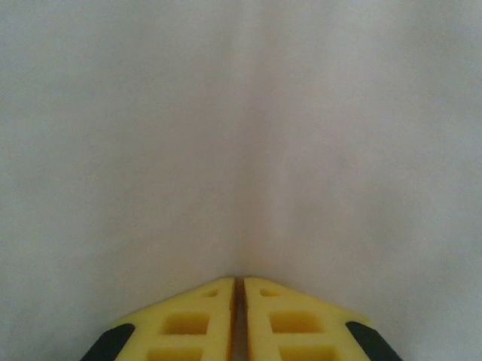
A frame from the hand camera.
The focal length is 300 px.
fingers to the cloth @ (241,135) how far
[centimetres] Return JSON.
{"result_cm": 4.9}
